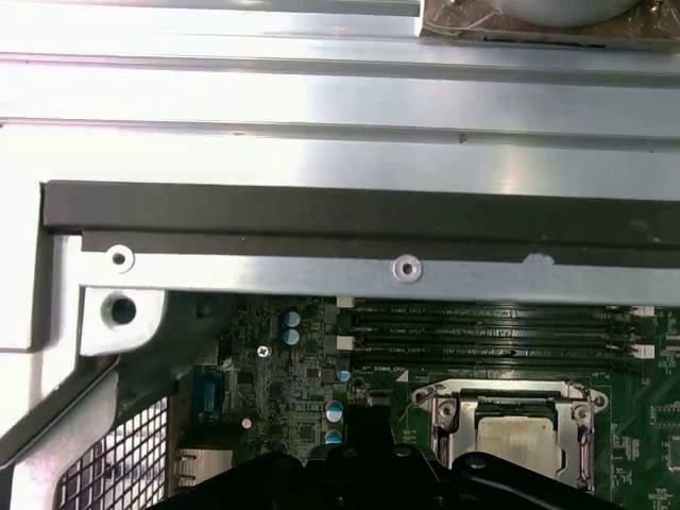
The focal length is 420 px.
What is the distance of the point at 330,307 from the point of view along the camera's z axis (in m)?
0.22

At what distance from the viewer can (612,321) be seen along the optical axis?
21.7 centimetres

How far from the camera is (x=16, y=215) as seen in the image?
72mm

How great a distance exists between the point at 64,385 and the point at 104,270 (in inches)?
0.90

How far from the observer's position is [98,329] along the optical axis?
0.07m

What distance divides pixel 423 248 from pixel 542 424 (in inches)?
7.23

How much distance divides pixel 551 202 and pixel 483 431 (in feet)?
0.56

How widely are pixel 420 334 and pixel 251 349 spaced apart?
8.8 centimetres

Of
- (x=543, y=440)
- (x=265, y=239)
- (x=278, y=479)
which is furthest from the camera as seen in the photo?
(x=543, y=440)

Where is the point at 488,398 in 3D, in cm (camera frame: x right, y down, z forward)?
(7.7, 7.1, 21.4)

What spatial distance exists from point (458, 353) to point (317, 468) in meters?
0.13

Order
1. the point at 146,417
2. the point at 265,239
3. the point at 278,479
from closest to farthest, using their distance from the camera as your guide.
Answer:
the point at 265,239 → the point at 278,479 → the point at 146,417

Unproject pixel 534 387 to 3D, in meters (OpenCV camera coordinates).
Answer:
(0.102, 0.066, 0.217)

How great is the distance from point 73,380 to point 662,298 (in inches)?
4.23

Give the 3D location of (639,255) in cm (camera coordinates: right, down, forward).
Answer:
(5.3, -0.1, 7.3)

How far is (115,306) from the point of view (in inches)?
3.03

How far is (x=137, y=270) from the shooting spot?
73mm

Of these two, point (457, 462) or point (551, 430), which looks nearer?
point (457, 462)

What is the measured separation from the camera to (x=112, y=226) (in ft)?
0.24

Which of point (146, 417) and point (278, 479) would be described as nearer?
point (278, 479)

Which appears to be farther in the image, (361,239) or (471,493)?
(471,493)

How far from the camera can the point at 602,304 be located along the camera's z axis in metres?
0.07

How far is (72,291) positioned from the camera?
7.4 cm
